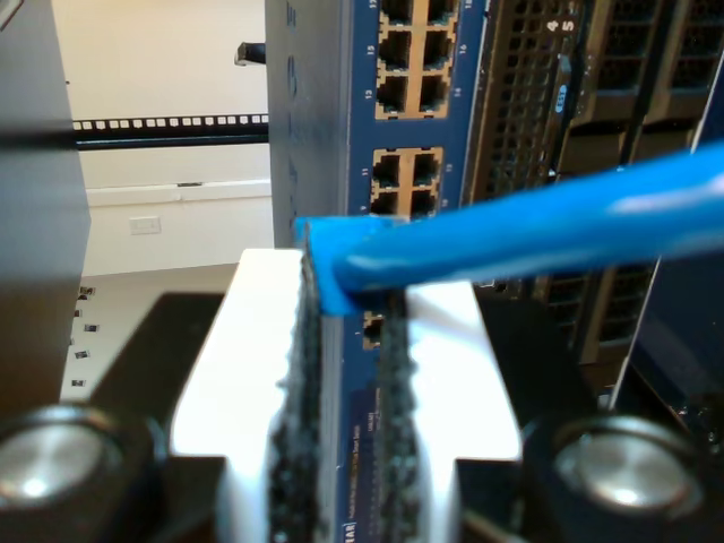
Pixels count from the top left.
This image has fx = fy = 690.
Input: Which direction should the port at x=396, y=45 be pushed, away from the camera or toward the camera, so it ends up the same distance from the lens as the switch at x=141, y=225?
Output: away from the camera
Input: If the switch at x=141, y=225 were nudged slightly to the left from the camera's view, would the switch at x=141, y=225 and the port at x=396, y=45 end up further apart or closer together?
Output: further apart
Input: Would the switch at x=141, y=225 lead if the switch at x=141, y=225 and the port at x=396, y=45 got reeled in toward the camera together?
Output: no
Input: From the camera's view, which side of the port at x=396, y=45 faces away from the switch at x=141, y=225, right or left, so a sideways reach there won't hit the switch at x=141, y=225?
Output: right
